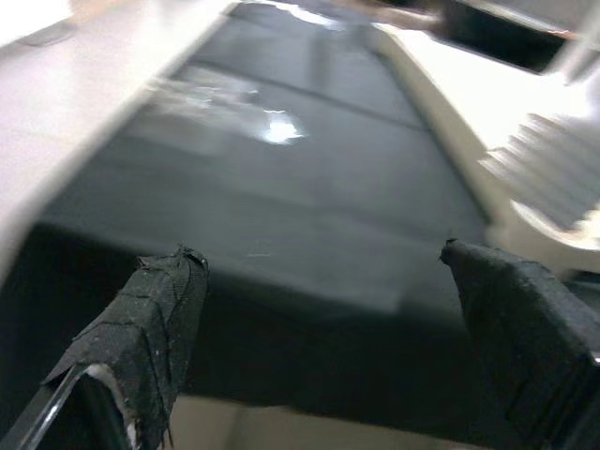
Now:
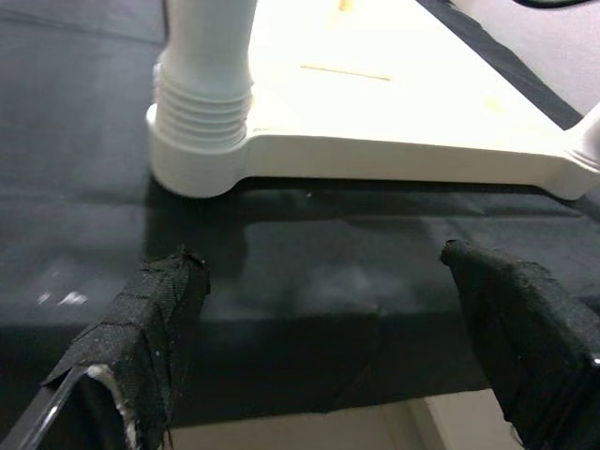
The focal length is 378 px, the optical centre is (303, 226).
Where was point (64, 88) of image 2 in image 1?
[399, 186]
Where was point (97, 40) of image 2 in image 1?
[398, 156]
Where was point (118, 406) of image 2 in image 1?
on the gripper
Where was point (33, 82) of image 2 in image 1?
[382, 181]
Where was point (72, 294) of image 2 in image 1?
hidden
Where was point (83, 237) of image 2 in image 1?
hidden
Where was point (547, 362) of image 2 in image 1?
on the gripper
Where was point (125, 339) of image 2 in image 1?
on the gripper
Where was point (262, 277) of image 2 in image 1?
hidden
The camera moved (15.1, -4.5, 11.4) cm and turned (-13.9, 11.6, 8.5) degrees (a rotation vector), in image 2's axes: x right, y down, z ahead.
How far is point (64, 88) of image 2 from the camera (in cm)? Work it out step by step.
Same point in image 1: (399, 186)
Lens distortion: small
With the camera's turn undone = (399, 186) rotated by (13.9, -11.6, -8.5) degrees = (310, 83)
Shift in x = 310 − 64 = 246 px
Pixels from centre = 310 − 303 = 7 px
Depth = (focal length × move right − pixels from centre × move ahead) ÷ shift = (378 × 15.1 − 7 × 11.4) ÷ 246 = (5707.8 − 79.8) ÷ 246 = 5628 ÷ 246 = 22.9 cm
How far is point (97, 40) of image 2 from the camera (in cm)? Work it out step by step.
Same point in image 1: (398, 156)
Lens distortion: small
With the camera's turn undone = (398, 156) rotated by (13.9, -11.6, -8.5) degrees = (305, 49)
Shift in x = 305 − 97 = 208 px
Pixels from centre = 305 − 303 = 2 px
Depth = (focal length × move right − pixels from centre × move ahead) ÷ shift = (378 × 15.1 − 2 × 11.4) ÷ 208 = (5707.8 − 22.8) ÷ 208 = 5685 ÷ 208 = 27.3 cm
